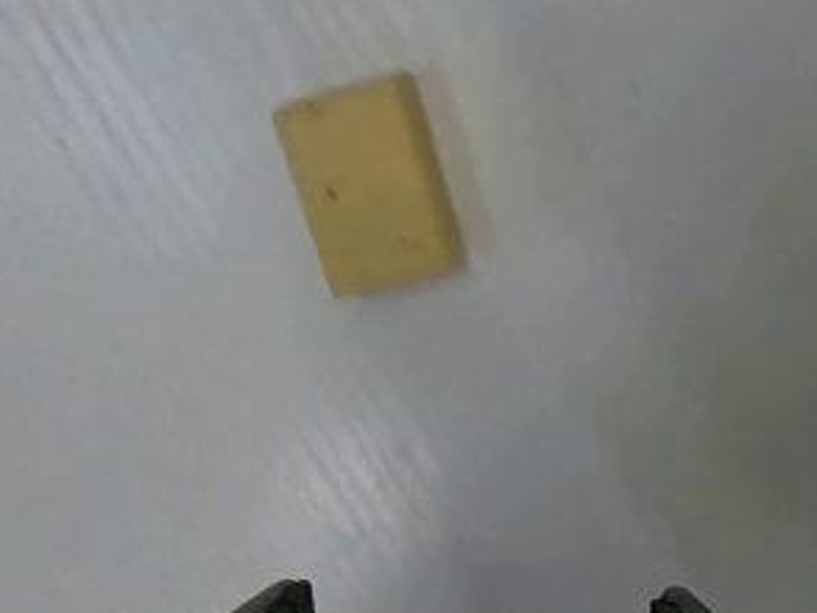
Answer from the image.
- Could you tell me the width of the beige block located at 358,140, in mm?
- About 24 millimetres
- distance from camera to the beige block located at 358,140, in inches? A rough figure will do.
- About 7 inches
